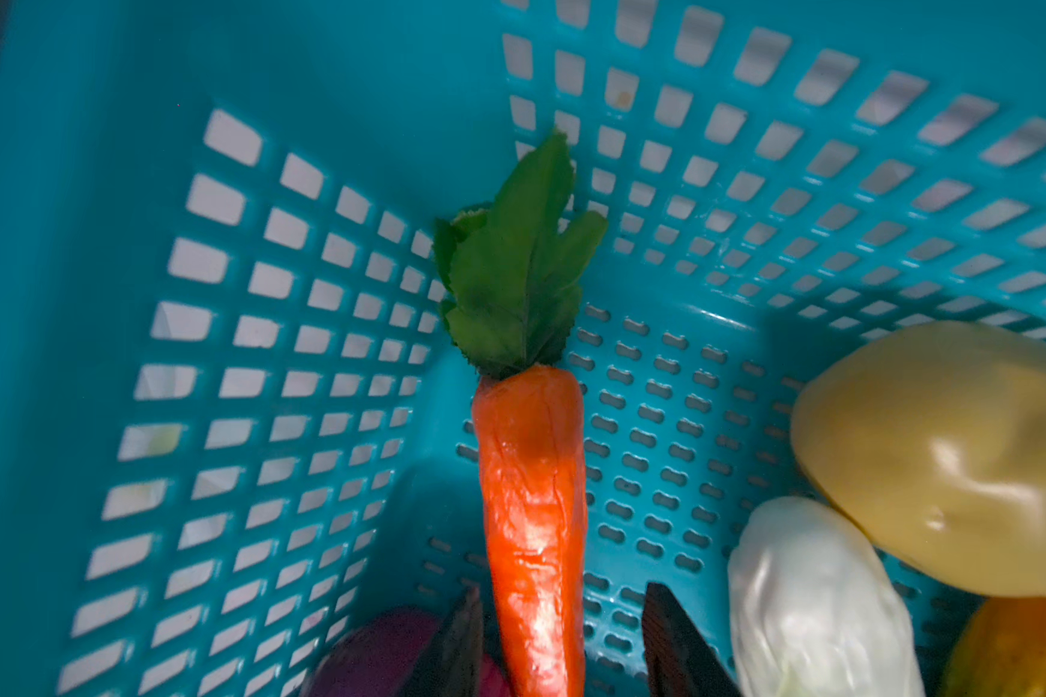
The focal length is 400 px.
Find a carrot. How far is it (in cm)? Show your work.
Position in the image: (510, 265)
Opposite edges: (500, 632), (523, 158)
Size in pixels = sqrt((523 - 500)**2 + (632 - 158)**2) = 475 px
Actual size ~ 13.1 cm
Distance from the camera = focal length * actual size / size in pixels = 400 * 13.1 / 475 = 11.0 cm
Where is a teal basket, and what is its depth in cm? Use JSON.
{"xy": [862, 158], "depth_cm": 7.3}
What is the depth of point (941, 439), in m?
0.09
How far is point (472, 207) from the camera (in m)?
0.12
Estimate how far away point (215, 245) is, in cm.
7.5
